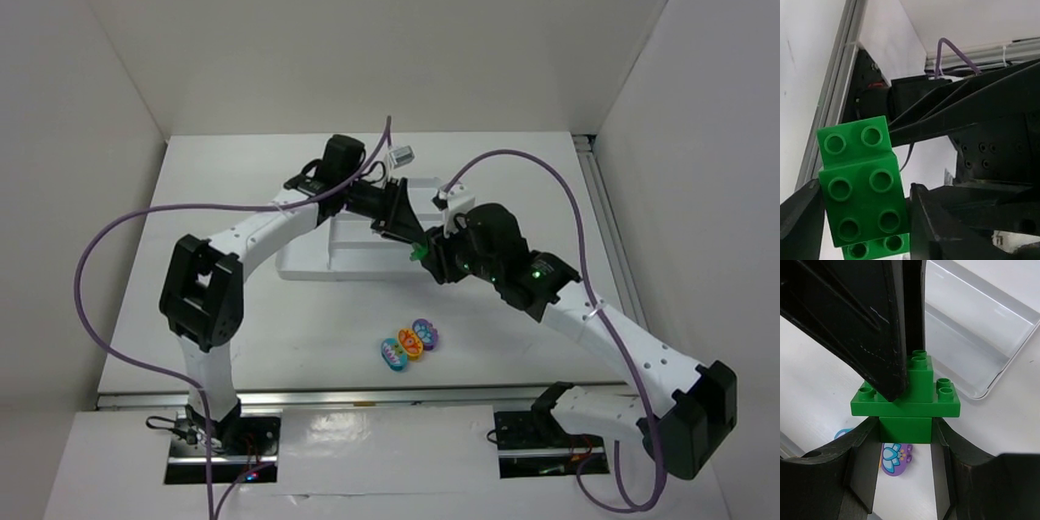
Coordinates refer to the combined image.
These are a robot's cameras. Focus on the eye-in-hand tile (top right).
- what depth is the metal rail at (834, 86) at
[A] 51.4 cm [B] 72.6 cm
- A
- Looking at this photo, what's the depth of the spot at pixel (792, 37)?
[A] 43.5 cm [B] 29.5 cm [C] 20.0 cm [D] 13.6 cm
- A
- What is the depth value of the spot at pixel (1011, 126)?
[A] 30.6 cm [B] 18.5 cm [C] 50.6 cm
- B
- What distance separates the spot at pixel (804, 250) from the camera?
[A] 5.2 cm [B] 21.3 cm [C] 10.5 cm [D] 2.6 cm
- C
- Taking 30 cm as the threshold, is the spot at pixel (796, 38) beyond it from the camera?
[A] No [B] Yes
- B
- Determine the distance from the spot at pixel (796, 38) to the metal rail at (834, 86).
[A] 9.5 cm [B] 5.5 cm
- A
